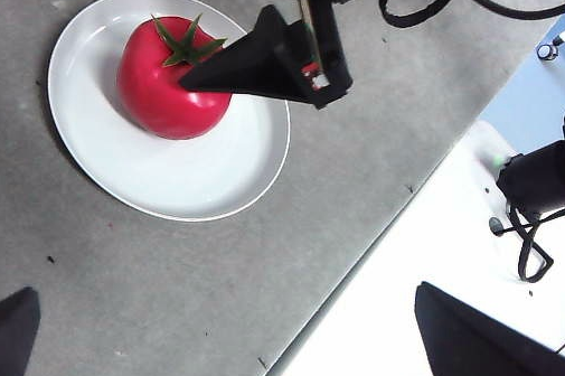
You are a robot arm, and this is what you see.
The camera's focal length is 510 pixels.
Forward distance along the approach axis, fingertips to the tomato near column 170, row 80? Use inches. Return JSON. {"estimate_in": 8.8}
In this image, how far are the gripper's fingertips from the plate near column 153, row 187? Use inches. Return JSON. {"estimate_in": 9.6}
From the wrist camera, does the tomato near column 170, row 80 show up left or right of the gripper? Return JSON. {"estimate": "left"}
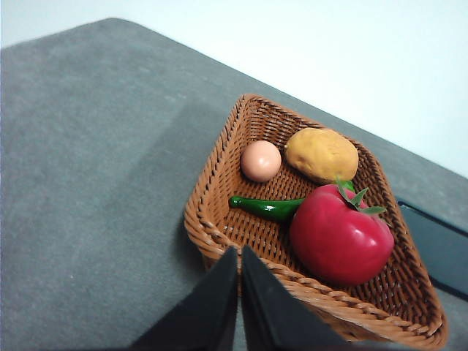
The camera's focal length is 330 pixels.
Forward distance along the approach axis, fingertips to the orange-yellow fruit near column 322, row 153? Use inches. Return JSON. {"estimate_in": 10.3}
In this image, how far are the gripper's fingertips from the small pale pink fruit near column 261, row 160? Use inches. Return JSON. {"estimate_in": 8.8}
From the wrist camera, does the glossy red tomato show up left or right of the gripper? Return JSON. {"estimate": "right"}
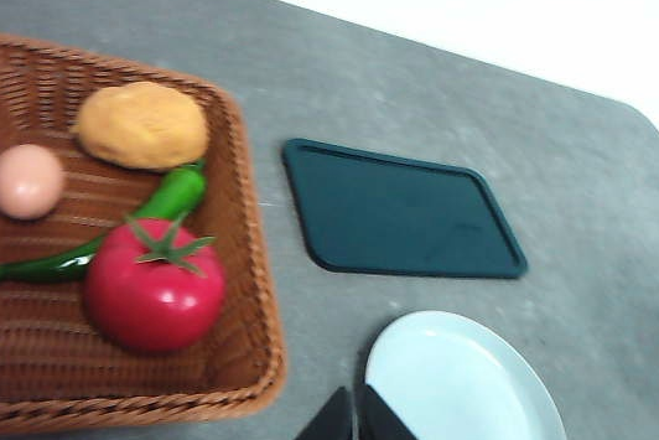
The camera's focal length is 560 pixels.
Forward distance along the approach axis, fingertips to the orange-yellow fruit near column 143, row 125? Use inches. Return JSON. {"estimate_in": 12.2}
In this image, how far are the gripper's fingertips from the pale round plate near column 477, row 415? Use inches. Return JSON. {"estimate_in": 14.7}
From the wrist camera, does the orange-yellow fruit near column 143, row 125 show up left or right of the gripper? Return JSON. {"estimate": "left"}
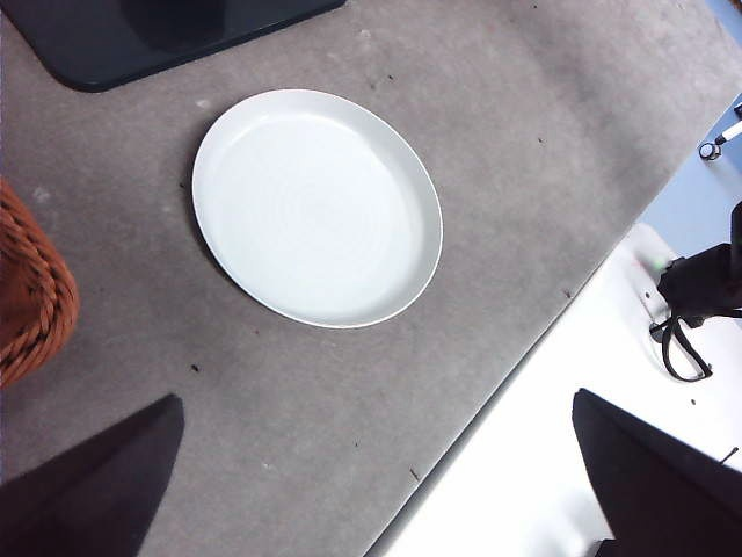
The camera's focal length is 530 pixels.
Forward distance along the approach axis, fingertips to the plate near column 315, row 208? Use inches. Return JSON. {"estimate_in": 10.9}
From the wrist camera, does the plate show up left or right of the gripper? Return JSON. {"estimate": "left"}
